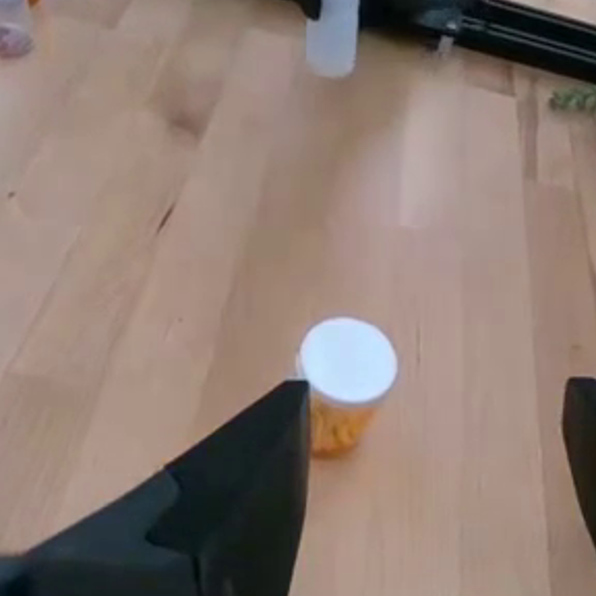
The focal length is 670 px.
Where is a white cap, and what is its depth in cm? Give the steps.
Location: (344, 359)
Edge pixels: (304, 339), (391, 383)
Apparent span = sqrt((391 - 304)^2 + (383 - 339)^2) = 97 px
True span ≈ 4.4 cm
Distance = focal length * true span / apparent span = 670 * 4.4 / 97 = 30.4 cm
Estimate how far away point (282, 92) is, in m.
0.52
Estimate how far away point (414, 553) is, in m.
0.32
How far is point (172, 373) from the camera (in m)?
0.35
